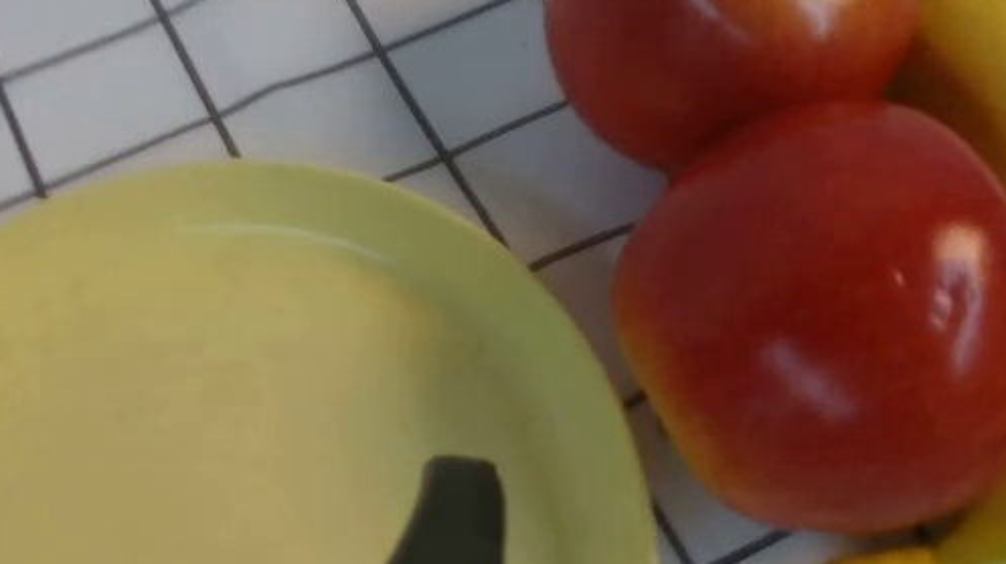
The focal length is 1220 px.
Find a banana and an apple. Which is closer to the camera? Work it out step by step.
Banana: pixel (982, 65), depth ≈ 26.6 cm
Apple: pixel (839, 312), depth ≈ 20.3 cm
Depths: 20.3 < 26.6
Closer: apple
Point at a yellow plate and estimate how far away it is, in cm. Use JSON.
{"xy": [96, 488], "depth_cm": 27.7}
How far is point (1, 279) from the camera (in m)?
0.295
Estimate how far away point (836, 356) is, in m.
0.204
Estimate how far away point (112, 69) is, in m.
0.339
